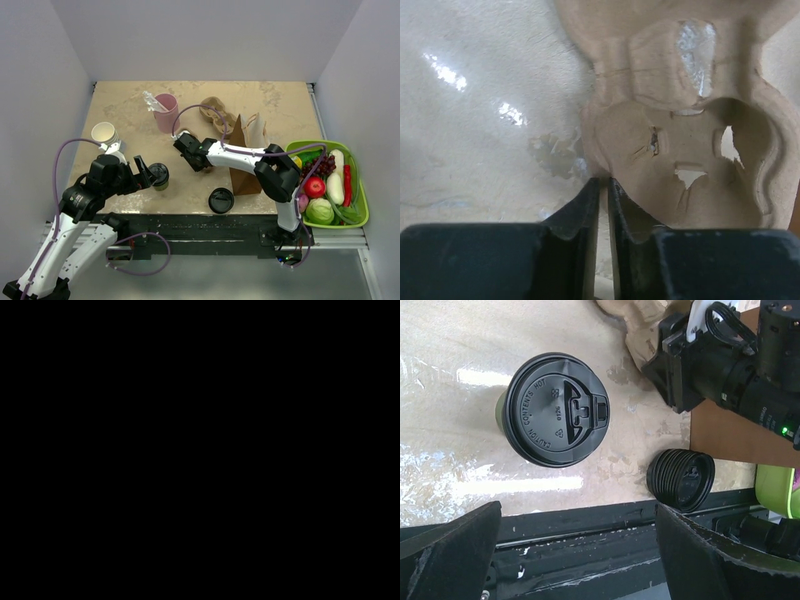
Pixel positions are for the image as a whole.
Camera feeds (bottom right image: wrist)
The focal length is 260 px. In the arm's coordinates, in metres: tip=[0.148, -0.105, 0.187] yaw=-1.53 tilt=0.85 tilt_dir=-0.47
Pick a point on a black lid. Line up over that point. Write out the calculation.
Black lid: pixel (554, 408)
Spot straight below the gripper: (506, 467)
Error right in the picture ≈ 0.012 m
Error up in the picture ≈ 0.060 m
Picture right, in the arm's axes = (cos(yaw), sin(yaw)) = (cos(-1.53), sin(-1.53)) = (0.041, -0.999)
Picture up, in the arm's axes = (-sin(yaw), cos(yaw)) = (0.999, 0.041)
Move = error right * picture right + error up * picture up = 0.012 * (0.041, -0.999) + 0.060 * (0.999, 0.041) = (0.060, -0.010) m
Target = tip + move = (0.148, -0.105) + (0.060, -0.010) = (0.208, -0.115) m
Length of the move = sqrt(0.060^2 + (-0.010)^2) = 0.061 m
Lined up already (within 0.02 m)? 0.061 >= 0.02, so no
